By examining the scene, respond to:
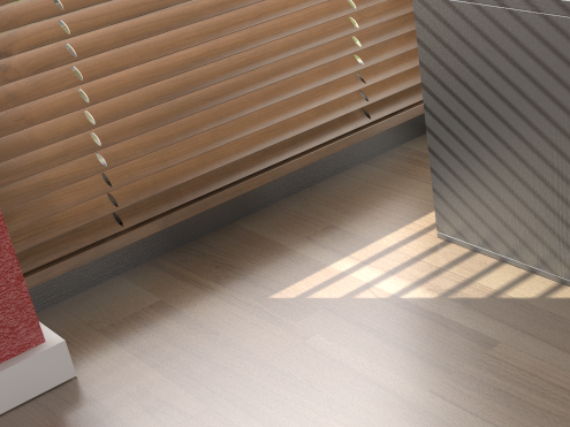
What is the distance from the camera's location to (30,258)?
161 centimetres

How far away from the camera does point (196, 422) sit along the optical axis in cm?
132

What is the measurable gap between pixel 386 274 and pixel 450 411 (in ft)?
1.25

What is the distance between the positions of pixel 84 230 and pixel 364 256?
1.47 feet

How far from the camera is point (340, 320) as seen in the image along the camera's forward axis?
149 cm

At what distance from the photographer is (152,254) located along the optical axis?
1.78 metres

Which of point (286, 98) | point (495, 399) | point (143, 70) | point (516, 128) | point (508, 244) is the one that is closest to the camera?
point (495, 399)

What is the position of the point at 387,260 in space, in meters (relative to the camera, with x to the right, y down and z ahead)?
(0.16, 0.08, 1.64)

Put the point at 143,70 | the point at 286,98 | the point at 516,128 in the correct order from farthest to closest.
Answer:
the point at 286,98
the point at 143,70
the point at 516,128

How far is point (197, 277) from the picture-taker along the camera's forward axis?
169 centimetres

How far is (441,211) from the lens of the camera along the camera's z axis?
1648mm

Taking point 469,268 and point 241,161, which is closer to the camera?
point 469,268

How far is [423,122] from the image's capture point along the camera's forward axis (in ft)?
6.88

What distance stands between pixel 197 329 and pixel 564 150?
0.60 metres

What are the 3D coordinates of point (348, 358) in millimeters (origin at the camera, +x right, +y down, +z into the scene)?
(87, 200, 1399)

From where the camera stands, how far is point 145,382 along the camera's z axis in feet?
4.70

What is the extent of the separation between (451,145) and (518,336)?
340 mm

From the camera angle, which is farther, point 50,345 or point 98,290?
point 98,290

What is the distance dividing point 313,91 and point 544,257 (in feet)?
1.92

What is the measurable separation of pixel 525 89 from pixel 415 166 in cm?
58

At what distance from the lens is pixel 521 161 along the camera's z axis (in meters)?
1.46

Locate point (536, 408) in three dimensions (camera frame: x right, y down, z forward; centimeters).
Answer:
(31, 24, 123)
